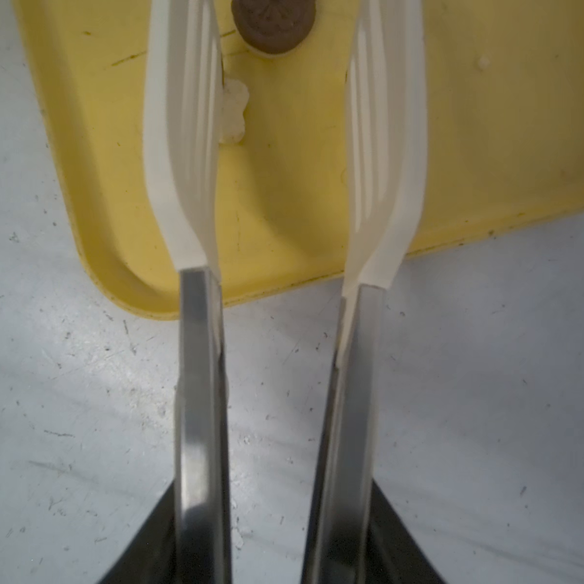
depth to the brown cookie seen at (270, 25): 123 millimetres
required vertical fingertip shift to the brown cookie seen at (270, 25), wrist frame: 117 millimetres up
the brown cookie seen at (270, 25) horizontal offset from tool tip: 2 millimetres left
